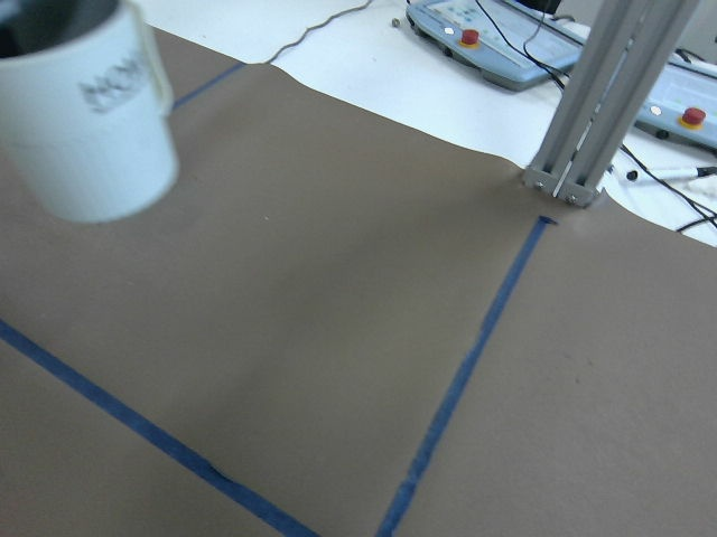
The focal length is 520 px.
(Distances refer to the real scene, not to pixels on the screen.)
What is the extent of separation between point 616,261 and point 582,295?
0.182ft

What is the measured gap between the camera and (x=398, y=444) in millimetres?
326

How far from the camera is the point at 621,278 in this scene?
0.43 metres

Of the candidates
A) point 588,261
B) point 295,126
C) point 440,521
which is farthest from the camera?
point 295,126

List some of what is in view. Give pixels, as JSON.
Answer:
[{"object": "cup", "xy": [95, 112]}]

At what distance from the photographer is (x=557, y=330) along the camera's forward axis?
0.39 meters

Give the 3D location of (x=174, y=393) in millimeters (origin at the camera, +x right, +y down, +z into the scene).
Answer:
(-121, 82, 336)

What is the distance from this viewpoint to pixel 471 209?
1.519 ft

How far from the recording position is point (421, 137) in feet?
1.71

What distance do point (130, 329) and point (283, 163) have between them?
0.20 m

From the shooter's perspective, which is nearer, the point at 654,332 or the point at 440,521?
the point at 440,521

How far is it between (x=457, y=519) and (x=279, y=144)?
0.36 m

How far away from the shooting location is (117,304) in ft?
1.23

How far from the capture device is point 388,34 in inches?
33.55

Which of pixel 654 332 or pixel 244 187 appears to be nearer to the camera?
pixel 654 332

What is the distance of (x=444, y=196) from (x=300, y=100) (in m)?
0.19

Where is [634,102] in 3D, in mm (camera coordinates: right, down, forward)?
(215, -129, 404)

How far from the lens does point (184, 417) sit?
32.7 cm
